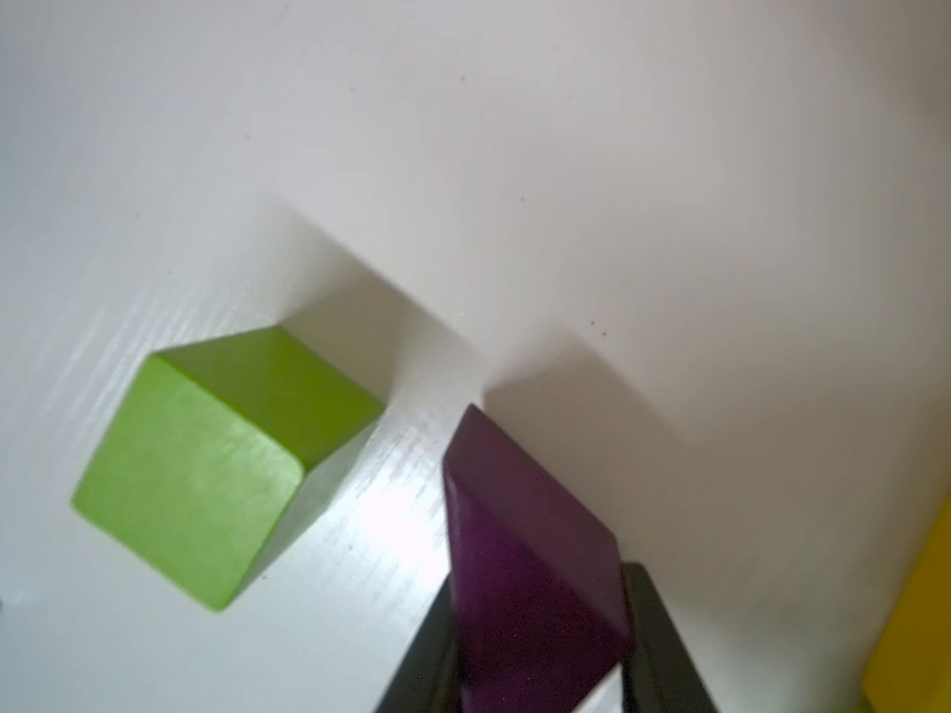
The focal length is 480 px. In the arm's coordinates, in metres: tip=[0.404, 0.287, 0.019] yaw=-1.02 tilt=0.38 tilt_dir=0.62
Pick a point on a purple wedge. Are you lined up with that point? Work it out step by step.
Purple wedge: at (525, 572)
Where the gripper would land: (543, 596)
Error right in the picture: about -0.003 m
Error up in the picture: about 0.017 m
Picture right, in the arm's axes = (cos(yaw), sin(yaw)) = (cos(-1.02), sin(-1.02)) = (0.523, -0.852)
Picture up, in the arm's axes = (-sin(yaw), cos(yaw)) = (0.852, 0.523)
Move = error right * picture right + error up * picture up = -0.003 * (0.523, -0.852) + 0.017 * (0.852, 0.523) = (0.013, 0.011) m
New position = tip + move = (0.404, 0.287) + (0.013, 0.011) = (0.417, 0.298) m
Length of the move = sqrt(0.013^2 + 0.011^2) = 0.017 m
Lined up (within 0.02 m)? 0.017 < 0.02, so yes
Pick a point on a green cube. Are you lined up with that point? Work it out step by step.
Green cube: at (215, 468)
Where the gripper would land: (543, 596)
Error right in the picture: about -0.052 m
Error up in the picture: about 0.031 m
Picture right, in the arm's axes = (cos(yaw), sin(yaw)) = (cos(-1.02), sin(-1.02)) = (0.523, -0.852)
Picture up, in the arm's axes = (-sin(yaw), cos(yaw)) = (0.852, 0.523)
Move = error right * picture right + error up * picture up = -0.052 * (0.523, -0.852) + 0.031 * (0.852, 0.523) = (-0.001, 0.061) m
New position = tip + move = (0.404, 0.287) + (-0.001, 0.061) = (0.403, 0.348) m
Length of the move = sqrt((-0.001)^2 + 0.061^2) = 0.061 m
Lined up (within 0.02 m)? 0.061 >= 0.02, so no
